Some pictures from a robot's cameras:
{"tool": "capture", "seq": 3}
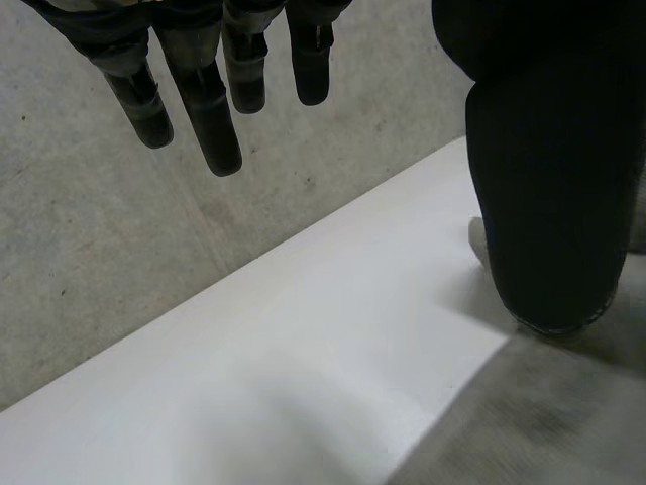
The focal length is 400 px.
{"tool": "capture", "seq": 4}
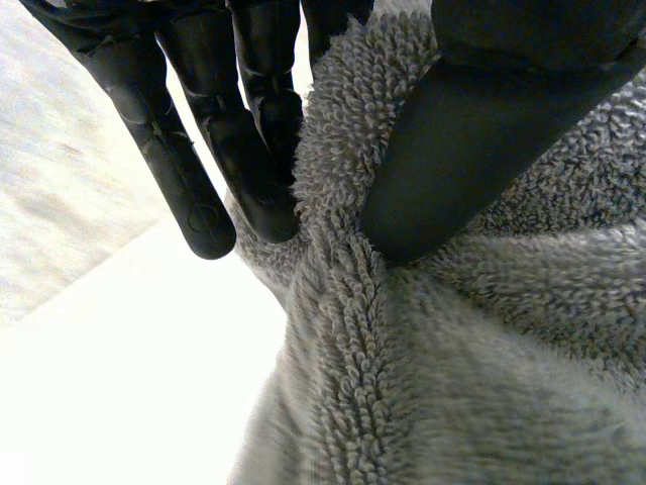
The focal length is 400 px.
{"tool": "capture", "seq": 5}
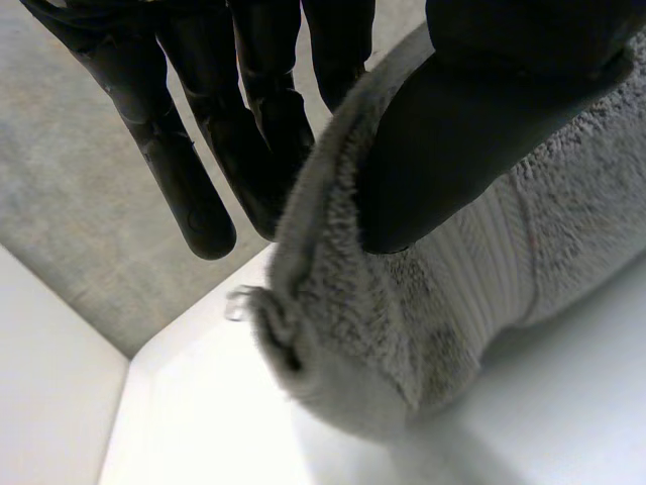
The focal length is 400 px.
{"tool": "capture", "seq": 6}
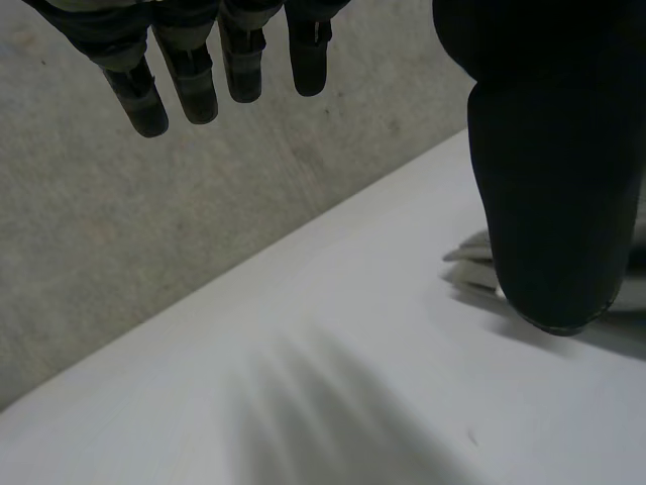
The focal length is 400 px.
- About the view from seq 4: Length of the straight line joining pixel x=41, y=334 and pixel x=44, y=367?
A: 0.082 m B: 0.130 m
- A
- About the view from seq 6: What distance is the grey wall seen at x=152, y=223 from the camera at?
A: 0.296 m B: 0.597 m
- B
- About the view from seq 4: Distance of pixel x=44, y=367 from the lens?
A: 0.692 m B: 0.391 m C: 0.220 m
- B
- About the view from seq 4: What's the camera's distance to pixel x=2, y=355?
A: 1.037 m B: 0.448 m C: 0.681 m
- B
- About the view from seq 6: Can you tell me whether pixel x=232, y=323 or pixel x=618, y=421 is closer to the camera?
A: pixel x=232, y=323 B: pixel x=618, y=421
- B
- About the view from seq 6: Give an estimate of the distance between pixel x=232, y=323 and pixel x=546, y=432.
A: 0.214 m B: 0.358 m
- B
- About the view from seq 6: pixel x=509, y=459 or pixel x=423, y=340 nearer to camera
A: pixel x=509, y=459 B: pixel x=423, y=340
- A
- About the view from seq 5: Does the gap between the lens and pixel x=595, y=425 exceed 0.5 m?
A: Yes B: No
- B
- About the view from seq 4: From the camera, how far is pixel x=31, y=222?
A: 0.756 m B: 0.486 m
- B
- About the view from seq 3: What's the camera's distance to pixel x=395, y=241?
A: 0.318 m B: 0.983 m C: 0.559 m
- C
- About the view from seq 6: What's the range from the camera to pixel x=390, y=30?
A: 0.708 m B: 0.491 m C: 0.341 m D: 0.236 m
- A
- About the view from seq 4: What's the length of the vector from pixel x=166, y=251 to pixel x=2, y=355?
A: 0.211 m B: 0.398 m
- A
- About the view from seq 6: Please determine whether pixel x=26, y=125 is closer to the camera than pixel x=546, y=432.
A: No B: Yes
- A
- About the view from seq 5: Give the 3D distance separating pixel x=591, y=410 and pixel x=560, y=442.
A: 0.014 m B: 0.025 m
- B
